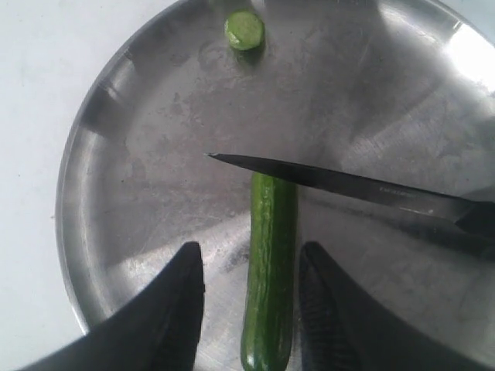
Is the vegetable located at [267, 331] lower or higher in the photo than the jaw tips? In the photo, the vegetable located at [267, 331] appears lower than the jaw tips.
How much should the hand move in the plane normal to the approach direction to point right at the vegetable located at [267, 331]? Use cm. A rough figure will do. Right 1 centimetre / down 6 centimetres.
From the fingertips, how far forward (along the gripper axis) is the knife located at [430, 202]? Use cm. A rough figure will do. Approx. 6 centimetres.
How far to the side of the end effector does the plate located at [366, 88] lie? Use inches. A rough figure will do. Right 3 inches.
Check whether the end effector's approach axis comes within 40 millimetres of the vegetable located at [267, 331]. No.
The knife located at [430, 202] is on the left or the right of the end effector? Right.
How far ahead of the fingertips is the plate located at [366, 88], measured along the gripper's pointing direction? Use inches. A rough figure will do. Approx. 5 inches.
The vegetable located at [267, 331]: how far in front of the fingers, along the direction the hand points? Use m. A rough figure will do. Approx. 0.03 metres.
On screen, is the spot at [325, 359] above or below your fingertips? In the image, the spot at [325, 359] is below the fingertips.
